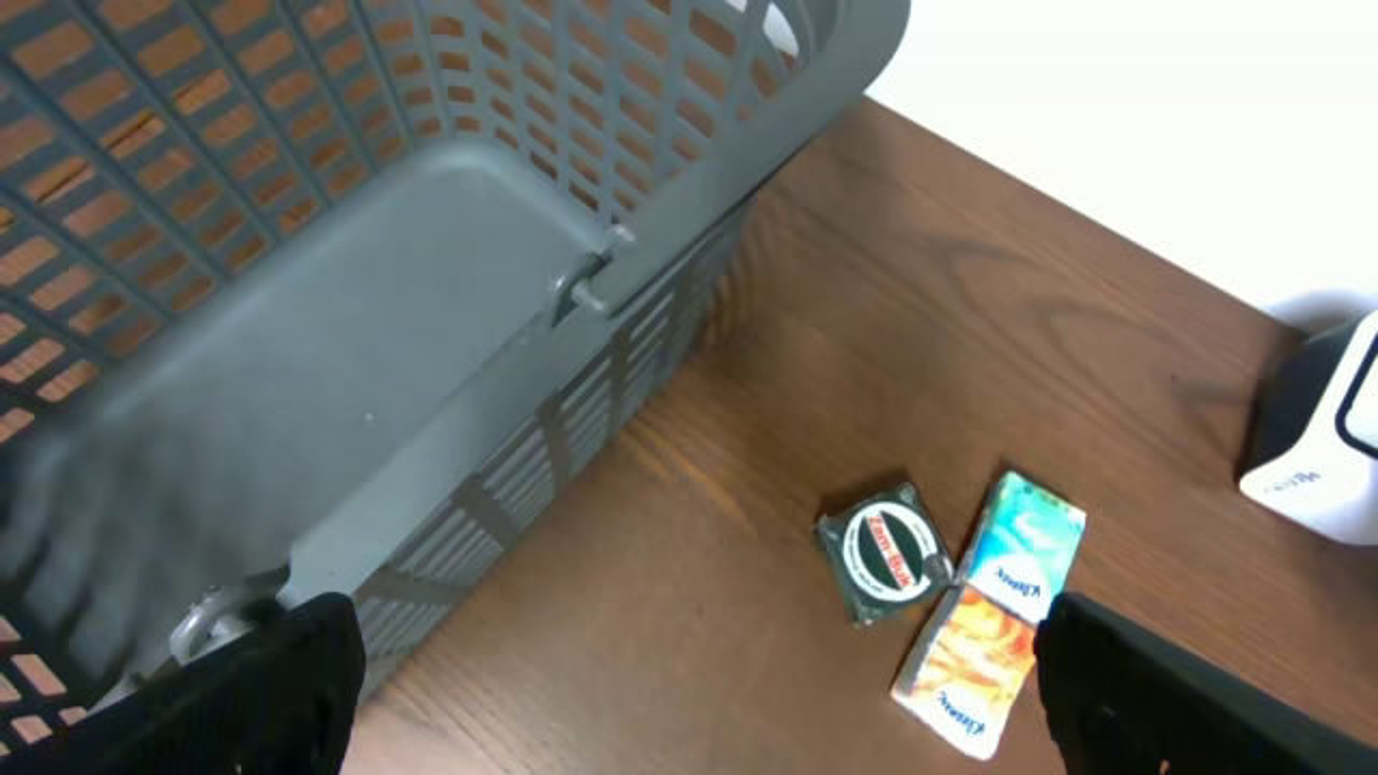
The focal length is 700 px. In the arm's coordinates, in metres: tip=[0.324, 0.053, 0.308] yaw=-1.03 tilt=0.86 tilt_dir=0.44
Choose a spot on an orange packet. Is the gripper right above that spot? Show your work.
Orange packet: at (969, 664)
Going straight down, the gripper lands at: (626, 673)
Gap right in the image ≈ 0.183 m
Gap up in the image ≈ 0.004 m
Image right, in the arm's axes = (cos(yaw), sin(yaw)) = (cos(-1.03), sin(-1.03)) = (0.515, -0.857)
Image up, in the arm's axes = (-sin(yaw), cos(yaw)) = (0.857, 0.515)
Move = gap right · image right + gap up · image up = 0.183 · (0.515, -0.857) + 0.004 · (0.857, 0.515) = (0.098, -0.155) m
Target = tip + move = (0.324, 0.053) + (0.098, -0.155) = (0.422, -0.102) m
Distance to move = √(0.098² + (-0.155)²) = 0.183 m
Lined up (within 0.02 m)? 0.183 ≥ 0.02, so no
